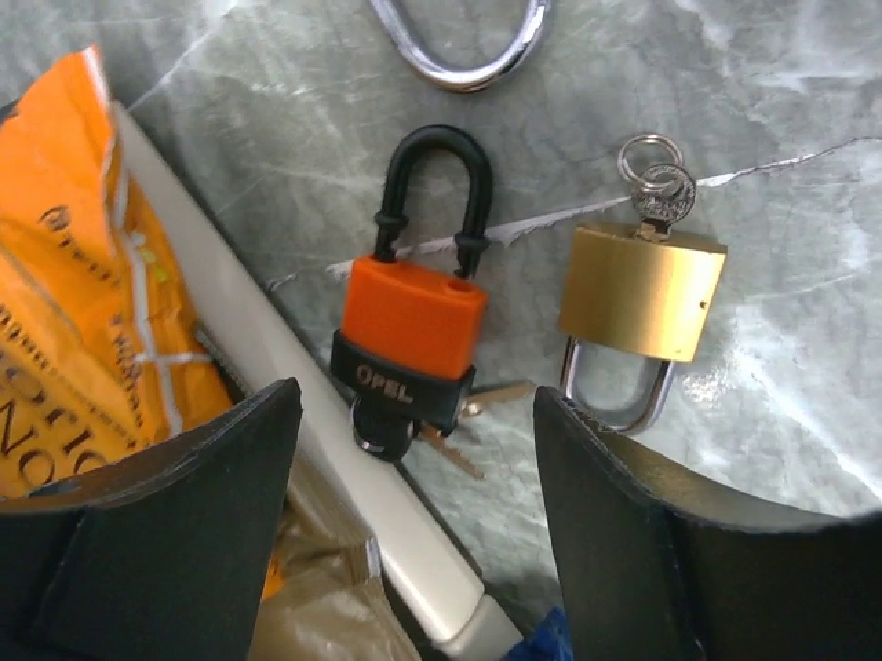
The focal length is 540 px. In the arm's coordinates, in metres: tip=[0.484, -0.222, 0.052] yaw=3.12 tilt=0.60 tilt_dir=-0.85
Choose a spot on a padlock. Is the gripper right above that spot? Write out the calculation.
Padlock: pixel (405, 340)
Spot straight below the gripper: (439, 375)
Error right in the image ~ -0.011 m
Error up in the image ~ 0.010 m
Image right, in the arm's axes = (cos(yaw), sin(yaw)) = (cos(3.12), sin(3.12)) = (-1.000, 0.022)
Image up, in the arm's axes = (-sin(yaw), cos(yaw)) = (-0.022, -1.000)
Move = error right * image right + error up * image up = -0.011 * (-1.000, 0.022) + 0.010 * (-0.022, -1.000) = (0.011, -0.010) m
Target = tip + move = (0.484, -0.222) + (0.011, -0.010) = (0.495, -0.232) m
Distance to move = sqrt(0.011**2 + (-0.010)**2) = 0.015 m
Lined up (within 0.02 m)? 0.015 < 0.02, so yes
